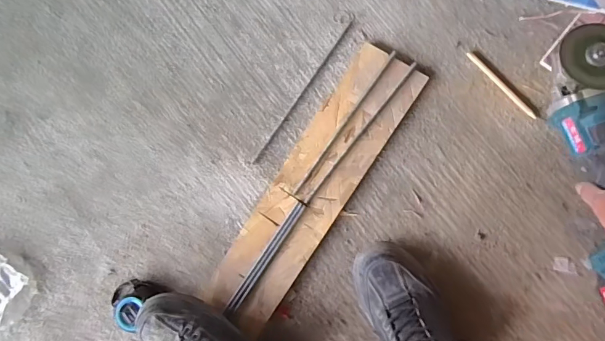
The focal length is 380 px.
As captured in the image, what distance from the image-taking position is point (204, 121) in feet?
2.03

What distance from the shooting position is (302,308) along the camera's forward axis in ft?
1.92

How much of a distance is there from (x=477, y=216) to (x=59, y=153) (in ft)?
2.25

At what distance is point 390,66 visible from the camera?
22.53 inches

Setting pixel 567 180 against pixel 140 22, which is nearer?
pixel 567 180

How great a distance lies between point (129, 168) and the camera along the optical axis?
2.053 feet

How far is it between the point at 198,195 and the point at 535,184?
1.655 ft

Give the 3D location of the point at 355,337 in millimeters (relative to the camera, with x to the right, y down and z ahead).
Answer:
(78, 248, 573)

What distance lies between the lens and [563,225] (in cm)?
55.3

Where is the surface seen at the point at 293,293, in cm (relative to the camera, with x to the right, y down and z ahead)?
(-1.4, 18.8, 58.3)

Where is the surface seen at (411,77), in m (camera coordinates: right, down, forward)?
(0.160, -0.137, 0.571)

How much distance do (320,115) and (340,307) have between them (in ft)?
0.95

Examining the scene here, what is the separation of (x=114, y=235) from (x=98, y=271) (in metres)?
0.07

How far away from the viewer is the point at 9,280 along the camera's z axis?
2.084ft

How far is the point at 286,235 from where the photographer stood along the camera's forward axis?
0.58m

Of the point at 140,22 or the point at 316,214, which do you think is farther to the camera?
the point at 140,22

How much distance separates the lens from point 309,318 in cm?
58.4

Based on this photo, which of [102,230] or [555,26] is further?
[102,230]

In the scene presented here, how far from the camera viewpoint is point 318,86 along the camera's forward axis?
59.6 centimetres

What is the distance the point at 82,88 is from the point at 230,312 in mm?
459

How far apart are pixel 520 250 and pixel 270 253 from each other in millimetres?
358
